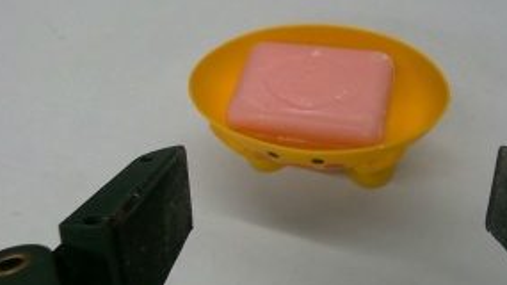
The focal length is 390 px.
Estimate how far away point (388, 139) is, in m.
0.191
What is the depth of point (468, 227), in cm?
19.8
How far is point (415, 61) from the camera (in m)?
0.188
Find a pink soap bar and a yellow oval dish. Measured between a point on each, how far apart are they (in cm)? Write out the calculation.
Pink soap bar: at (308, 104), depth ≈ 18.2 cm
Yellow oval dish: at (418, 104), depth ≈ 19.3 cm
Gap in the image plane ≈ 5.5 cm
Depth gap = 19.3 - 18.2 = 1.1 cm
Total distance = √(gap in the image plane² + depth gap²) = √(5.5² + 1.1²) = 5.6 cm
